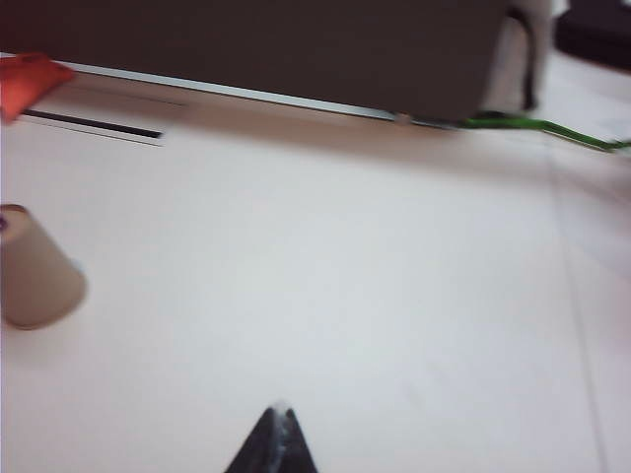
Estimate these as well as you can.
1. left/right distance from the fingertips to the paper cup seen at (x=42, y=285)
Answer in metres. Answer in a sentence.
With respect to the gripper tips, the lateral displacement of the paper cup seen at (x=42, y=285) is 0.238m to the left.
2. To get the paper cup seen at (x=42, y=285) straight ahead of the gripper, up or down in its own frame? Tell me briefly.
It's down.
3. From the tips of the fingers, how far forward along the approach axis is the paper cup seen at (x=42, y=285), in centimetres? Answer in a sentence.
The axial distance from the jaws to the paper cup seen at (x=42, y=285) is 24.4cm.
